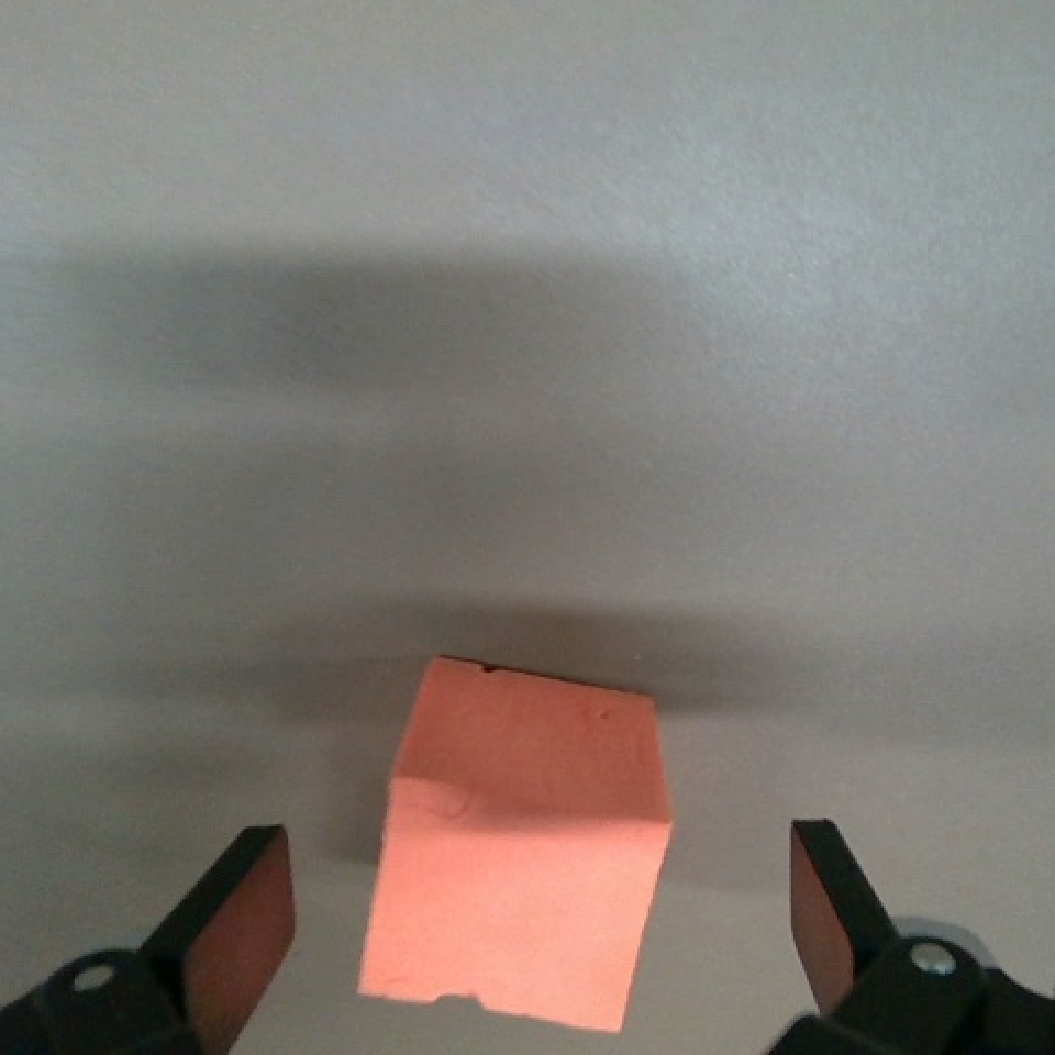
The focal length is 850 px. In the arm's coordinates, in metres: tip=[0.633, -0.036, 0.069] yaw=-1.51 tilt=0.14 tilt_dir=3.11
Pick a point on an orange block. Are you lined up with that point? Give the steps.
Orange block: pixel (524, 871)
Going straight down, the gripper lands at: (557, 706)
Error right in the image ≈ -0.006 m
Error up in the image ≈ -0.023 m
Image right, in the arm's axes = (cos(yaw), sin(yaw)) = (cos(-1.51), sin(-1.51)) = (0.061, -0.998)
Image up, in the arm's axes = (-sin(yaw), cos(yaw)) = (0.998, 0.061)
Move = error right × image right + error up × image up = -0.006 × (0.061, -0.998) + (-0.023) × (0.998, 0.061) = (-0.023, 0.005) m
Target = tip + move = (0.633, -0.036) + (-0.023, 0.005) = (0.610, -0.031) m
Length of the move = √((-0.023)² + 0.005²) = 0.024 m
Lined up (within 0.02 m)? 0.024 ≥ 0.02, so no
